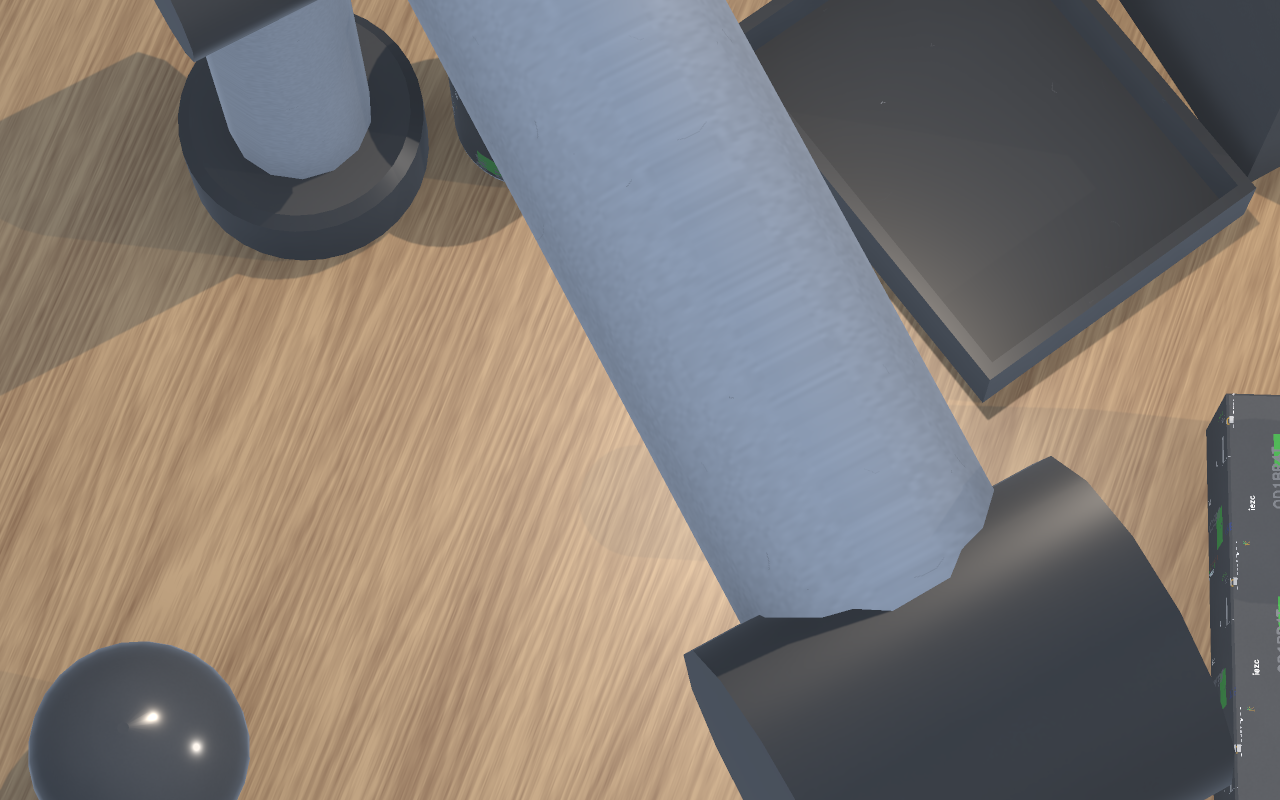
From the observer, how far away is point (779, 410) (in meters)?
0.518

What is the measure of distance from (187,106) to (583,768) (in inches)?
9.79

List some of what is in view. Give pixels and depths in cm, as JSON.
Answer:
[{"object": "tray", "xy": [998, 162], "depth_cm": 110.6}]

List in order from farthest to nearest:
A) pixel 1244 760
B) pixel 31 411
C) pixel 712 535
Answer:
pixel 31 411, pixel 1244 760, pixel 712 535

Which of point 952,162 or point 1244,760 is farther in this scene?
point 952,162

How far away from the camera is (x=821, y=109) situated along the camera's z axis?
43.77 inches

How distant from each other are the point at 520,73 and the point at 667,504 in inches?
21.69

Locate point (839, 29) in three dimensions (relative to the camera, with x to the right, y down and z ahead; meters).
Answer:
(0.067, -0.124, 1.121)

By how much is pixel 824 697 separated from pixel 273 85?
53.0 cm

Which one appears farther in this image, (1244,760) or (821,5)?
(821,5)

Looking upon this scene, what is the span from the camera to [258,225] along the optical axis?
1.070 metres

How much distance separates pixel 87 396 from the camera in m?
1.085

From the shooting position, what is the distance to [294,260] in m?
1.099

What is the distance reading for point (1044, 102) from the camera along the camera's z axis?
1.112 m

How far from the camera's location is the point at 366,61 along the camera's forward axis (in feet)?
3.552

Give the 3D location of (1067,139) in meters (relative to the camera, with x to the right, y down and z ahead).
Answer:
(0.142, -0.087, 1.108)

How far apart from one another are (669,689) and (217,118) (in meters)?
0.234

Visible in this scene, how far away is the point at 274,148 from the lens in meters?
1.048
